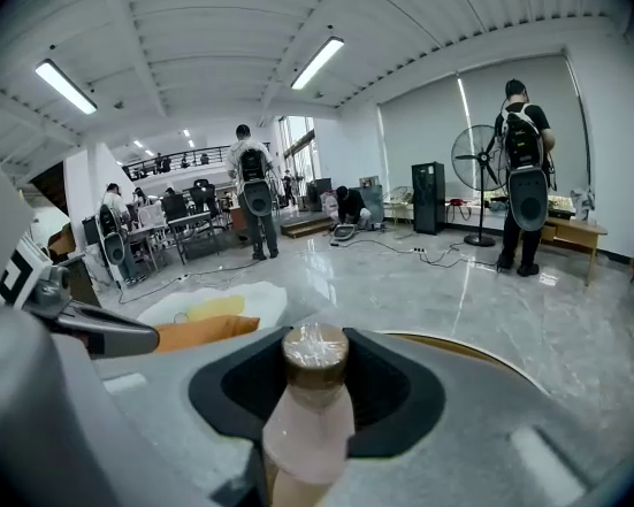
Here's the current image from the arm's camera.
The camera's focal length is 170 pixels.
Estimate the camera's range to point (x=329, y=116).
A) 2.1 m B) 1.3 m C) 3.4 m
C
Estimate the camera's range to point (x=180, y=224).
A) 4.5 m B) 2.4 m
B
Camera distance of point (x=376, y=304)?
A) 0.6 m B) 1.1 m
B
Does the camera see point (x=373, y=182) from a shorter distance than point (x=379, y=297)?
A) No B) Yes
A
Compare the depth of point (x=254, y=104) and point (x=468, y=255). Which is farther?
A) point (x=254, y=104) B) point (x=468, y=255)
A
